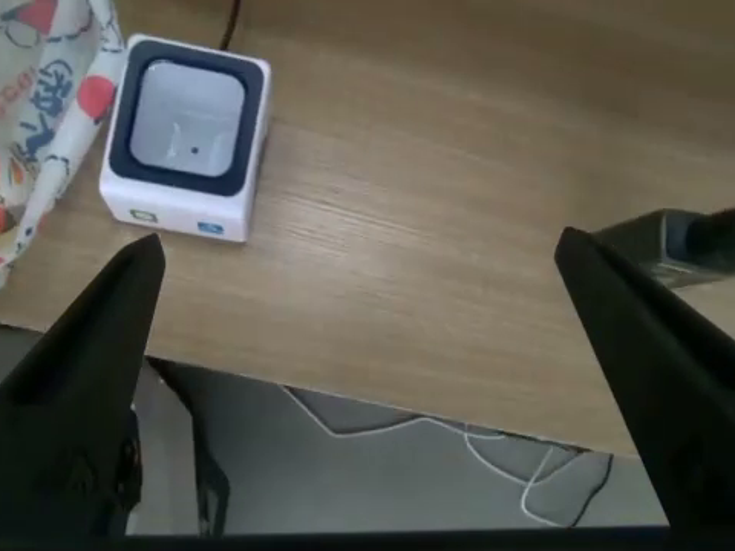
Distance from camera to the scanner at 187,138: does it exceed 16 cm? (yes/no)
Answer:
Yes.
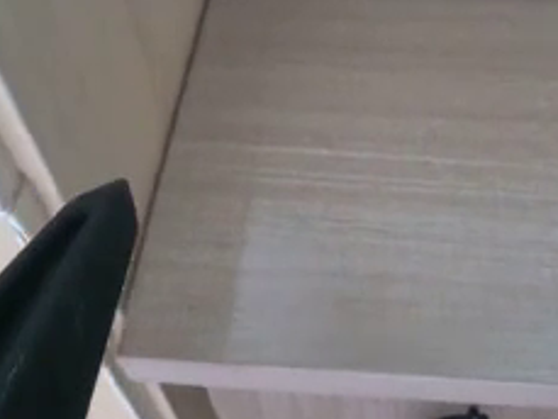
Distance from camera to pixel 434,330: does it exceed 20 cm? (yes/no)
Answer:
Yes.
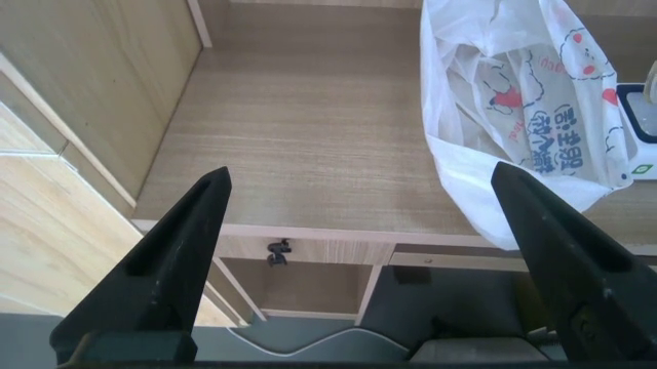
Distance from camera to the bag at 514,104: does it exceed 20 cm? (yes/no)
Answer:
Yes.
